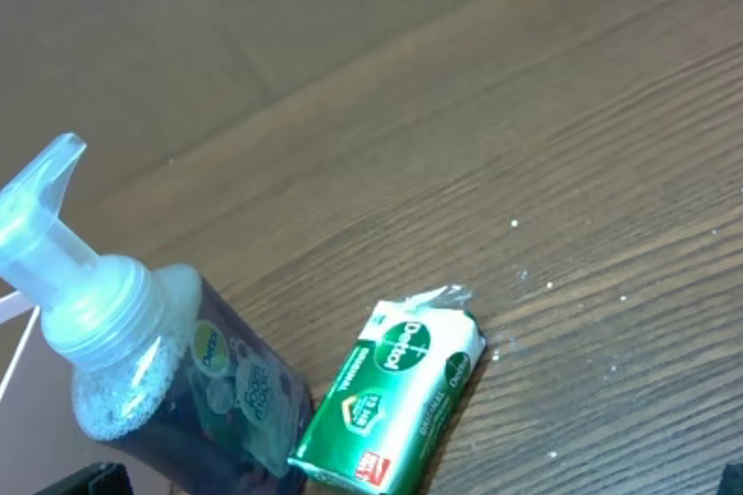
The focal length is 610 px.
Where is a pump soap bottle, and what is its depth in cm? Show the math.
Pixel: (175, 383)
Edges: (75, 415), (211, 290)
Size in the image = √((211 − 75)² + (415 − 290)²) = 185 px
Physical size ≈ 6.7 cm
Distance = focal length × physical size ÷ size in the image = 610 × 6.7 ÷ 185 = 22.1 cm
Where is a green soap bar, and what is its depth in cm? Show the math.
Pixel: (390, 401)
Edges: (344, 361), (452, 415)
Size in the image = √((452 − 344)² + (415 − 361)²) = 121 px
Physical size ≈ 5.5 cm
Distance = focal length × physical size ÷ size in the image = 610 × 5.5 ÷ 121 = 27.7 cm
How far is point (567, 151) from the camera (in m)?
0.360
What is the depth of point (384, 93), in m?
0.507
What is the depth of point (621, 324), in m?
0.266
